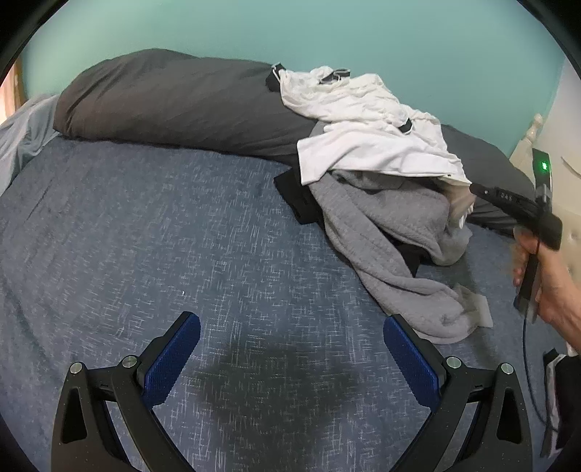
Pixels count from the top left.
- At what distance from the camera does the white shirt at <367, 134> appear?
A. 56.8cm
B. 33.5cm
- B
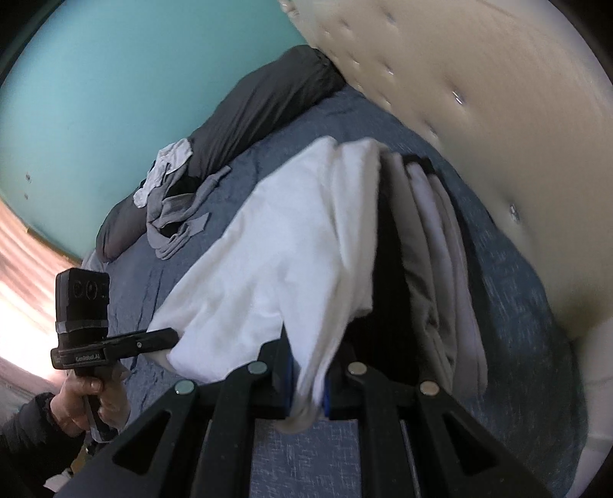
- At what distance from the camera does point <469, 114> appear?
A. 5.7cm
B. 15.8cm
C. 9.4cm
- B
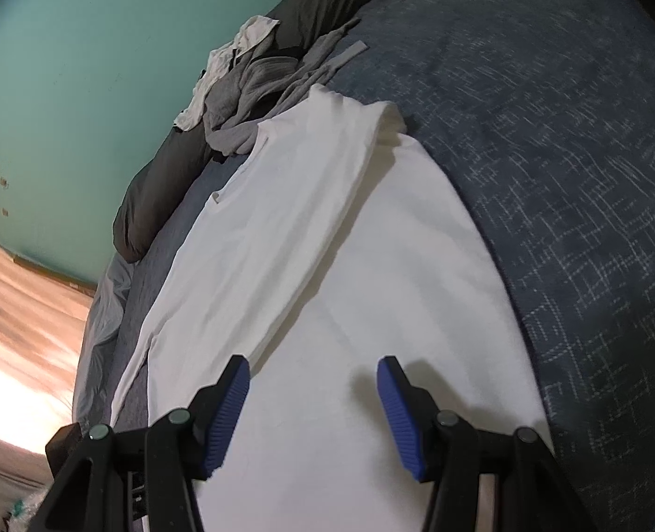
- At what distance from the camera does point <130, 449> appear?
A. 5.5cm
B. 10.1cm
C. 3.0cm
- A
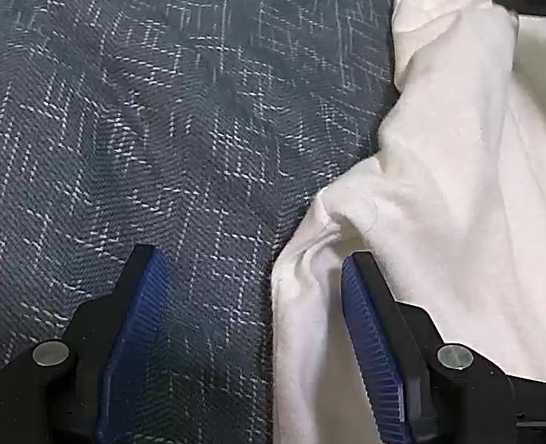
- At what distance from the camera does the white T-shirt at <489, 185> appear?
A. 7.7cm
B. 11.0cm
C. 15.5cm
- C
